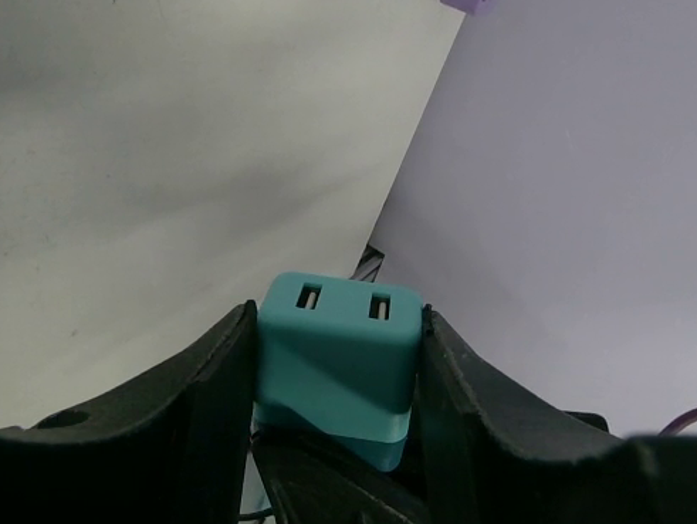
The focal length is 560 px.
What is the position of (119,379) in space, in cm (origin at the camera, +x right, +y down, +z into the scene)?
(-12.7, 6.6, 31.4)

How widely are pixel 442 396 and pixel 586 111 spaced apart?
54.4 centimetres

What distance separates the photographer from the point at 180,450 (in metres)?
0.084

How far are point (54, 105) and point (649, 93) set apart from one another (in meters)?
0.533

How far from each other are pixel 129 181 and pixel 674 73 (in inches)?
20.10

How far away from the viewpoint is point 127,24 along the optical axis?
0.190m

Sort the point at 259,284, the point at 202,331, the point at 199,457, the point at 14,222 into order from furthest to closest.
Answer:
1. the point at 259,284
2. the point at 202,331
3. the point at 14,222
4. the point at 199,457

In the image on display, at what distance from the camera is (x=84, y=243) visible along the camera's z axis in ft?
0.758

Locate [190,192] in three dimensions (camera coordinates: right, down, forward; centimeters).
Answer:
(-7.8, -3.5, 27.7)

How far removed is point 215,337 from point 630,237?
56.8 centimetres

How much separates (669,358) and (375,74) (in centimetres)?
46.2

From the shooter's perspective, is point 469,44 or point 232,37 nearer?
point 232,37

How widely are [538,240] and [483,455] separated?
0.598 m

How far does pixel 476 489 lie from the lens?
7.0 centimetres

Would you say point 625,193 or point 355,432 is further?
point 625,193

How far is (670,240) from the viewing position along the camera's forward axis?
0.563m

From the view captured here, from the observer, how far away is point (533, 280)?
2.121 feet

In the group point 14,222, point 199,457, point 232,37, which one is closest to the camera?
point 199,457

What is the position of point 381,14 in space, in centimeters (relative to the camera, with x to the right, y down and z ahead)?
(2.1, -16.1, 35.7)

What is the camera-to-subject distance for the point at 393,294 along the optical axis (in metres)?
0.142

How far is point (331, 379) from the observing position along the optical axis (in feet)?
0.434

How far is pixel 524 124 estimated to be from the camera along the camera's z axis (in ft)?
1.943

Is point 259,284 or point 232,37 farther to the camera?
point 259,284
